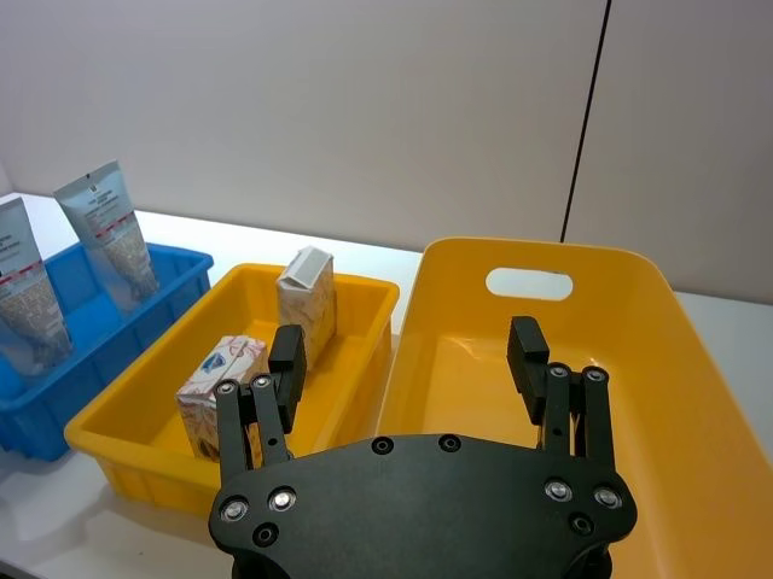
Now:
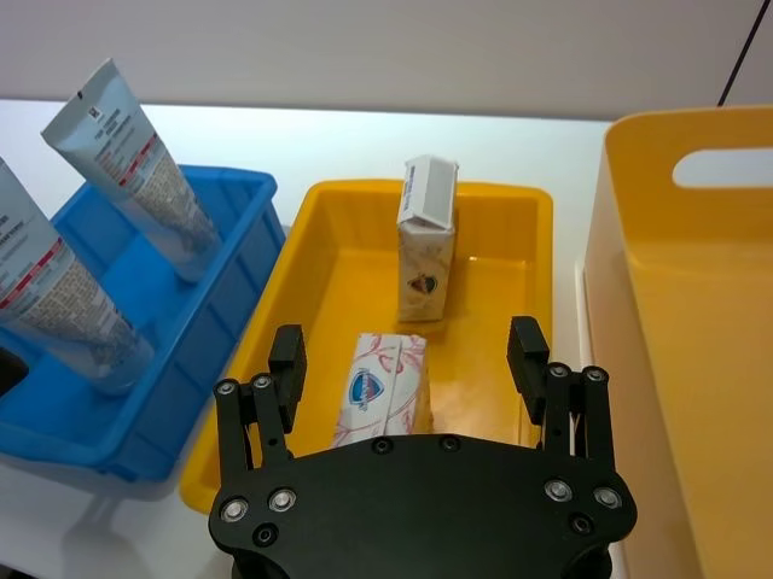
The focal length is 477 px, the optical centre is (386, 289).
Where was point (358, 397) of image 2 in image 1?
[206, 366]
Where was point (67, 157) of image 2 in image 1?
[66, 212]
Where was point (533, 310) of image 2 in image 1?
[362, 353]
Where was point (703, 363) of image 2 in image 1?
[497, 419]
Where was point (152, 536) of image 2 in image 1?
[28, 499]
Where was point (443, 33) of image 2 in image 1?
[364, 186]
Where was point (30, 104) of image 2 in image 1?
[51, 199]
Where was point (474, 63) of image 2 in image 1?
[386, 209]
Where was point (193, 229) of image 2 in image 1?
[142, 283]
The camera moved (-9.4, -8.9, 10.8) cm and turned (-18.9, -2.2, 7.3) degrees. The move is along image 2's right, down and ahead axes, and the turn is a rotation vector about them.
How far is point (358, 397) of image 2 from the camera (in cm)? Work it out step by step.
In image 1: (206, 366)
Lens distortion: small
Without the rotation = (206, 366) rotated by (18.9, 2.2, -7.3) degrees = (229, 229)
Shift in y = 229 - 397 = -168 px
Pixels from centre = 229 - 289 = -60 px
Depth = (focal length · move down - pixels from centre · move ahead) / shift = (477 · (-8.9) - (-60) · 10.8) / (-168) = (-4245.3 - (-648)) / (-168) = -3597.3 / (-168) = 21.4 cm
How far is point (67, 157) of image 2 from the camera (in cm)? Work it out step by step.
In image 1: (66, 212)
Lens distortion: small
Without the rotation = (66, 212) rotated by (18.9, 2.2, -7.3) degrees = (44, 86)
Shift in y = 86 - 157 = -71 px
Pixels from centre = 86 - 289 = -203 px
Depth = (focal length · move down - pixels from centre · move ahead) / shift = (477 · (-8.9) - (-203) · 10.8) / (-71) = (-4245.3 - (-2192.4)) / (-71) = -2052.9 / (-71) = 28.9 cm
